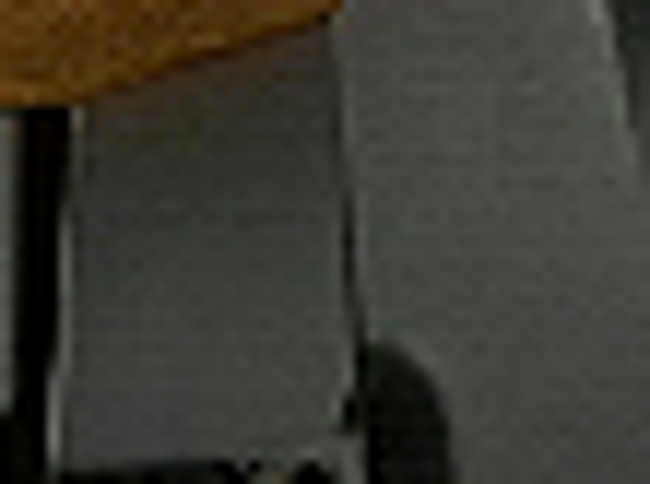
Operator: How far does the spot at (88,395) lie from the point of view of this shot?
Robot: 56.3 centimetres.
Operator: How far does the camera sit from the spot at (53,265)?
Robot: 59.3 centimetres.
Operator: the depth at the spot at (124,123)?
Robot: 63.2 centimetres.
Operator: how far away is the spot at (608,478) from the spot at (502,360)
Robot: 6.3 centimetres.
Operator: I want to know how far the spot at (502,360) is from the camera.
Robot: 44.7 centimetres.
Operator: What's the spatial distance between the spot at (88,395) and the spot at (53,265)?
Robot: 8.1 centimetres.
